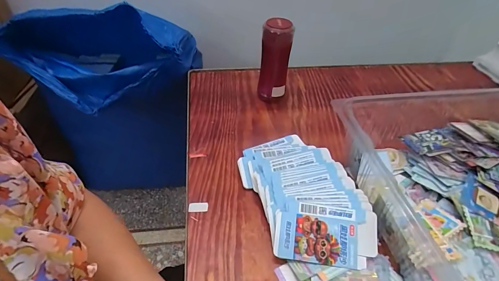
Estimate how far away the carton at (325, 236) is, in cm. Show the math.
Endpoints: (274, 238), (377, 242)
Actual span ≈ 15.4 cm
Span in pixels = √((377 - 274)² + (242 - 238)²) = 103 px
Focal length ≈ 270 px
Distance = focal length × actual span / span in pixels = 270 × 15.4 / 103 = 40.4 cm
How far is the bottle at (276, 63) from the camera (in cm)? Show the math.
Endpoints: (279, 17), (272, 97)
Actual span ≈ 18.6 cm
Span in pixels = √((279 - 272)² + (97 - 17)²) = 80 px
Distance = focal length × actual span / span in pixels = 270 × 18.6 / 80 = 62.8 cm
